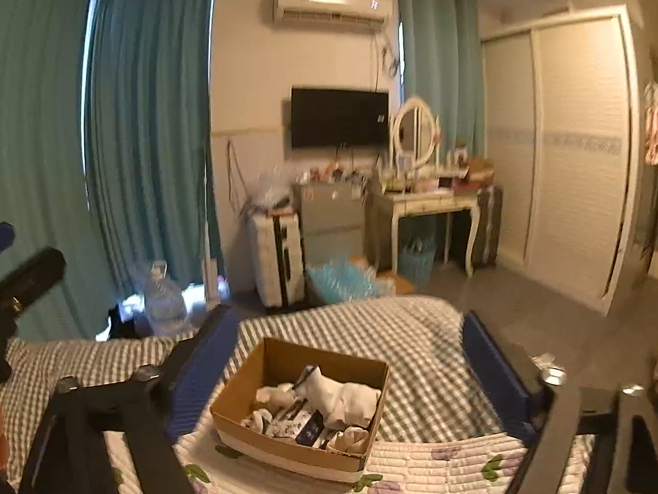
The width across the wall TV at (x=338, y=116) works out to 0.43 metres.
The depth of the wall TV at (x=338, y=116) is 2.11 metres.
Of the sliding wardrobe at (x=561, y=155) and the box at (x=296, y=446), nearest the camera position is the box.
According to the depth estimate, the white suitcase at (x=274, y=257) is 1.83 metres from the camera.
